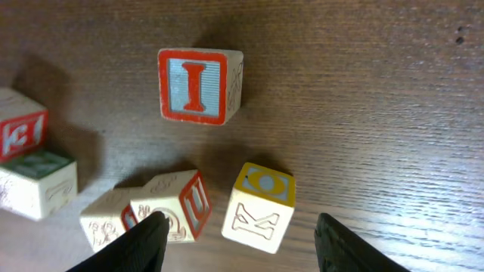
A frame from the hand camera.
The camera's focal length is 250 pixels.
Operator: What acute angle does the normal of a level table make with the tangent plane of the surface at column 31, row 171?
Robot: around 2°
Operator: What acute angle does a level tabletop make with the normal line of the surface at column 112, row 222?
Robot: around 85°
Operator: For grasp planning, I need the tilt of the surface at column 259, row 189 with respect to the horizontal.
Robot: around 90°
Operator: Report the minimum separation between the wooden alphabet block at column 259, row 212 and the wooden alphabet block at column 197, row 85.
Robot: around 0.030 m
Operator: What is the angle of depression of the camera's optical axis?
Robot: around 67°
